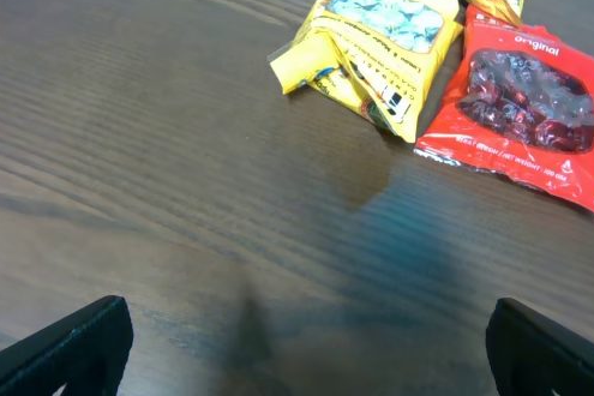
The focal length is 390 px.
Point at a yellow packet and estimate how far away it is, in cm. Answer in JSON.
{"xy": [366, 52], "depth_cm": 22.2}
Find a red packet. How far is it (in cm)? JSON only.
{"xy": [515, 126], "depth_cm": 22.8}
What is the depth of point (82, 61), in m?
0.251
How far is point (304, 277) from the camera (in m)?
0.194
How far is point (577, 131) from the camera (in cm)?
22.8
